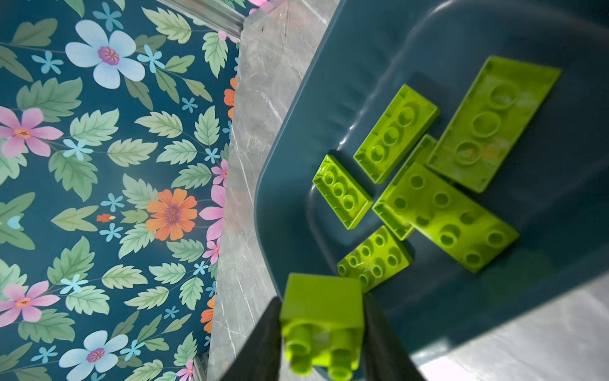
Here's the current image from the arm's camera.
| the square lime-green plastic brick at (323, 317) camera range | 7.8 cm |
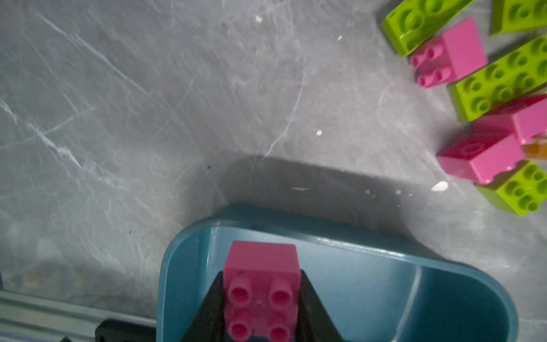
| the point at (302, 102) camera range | 17.1 cm |
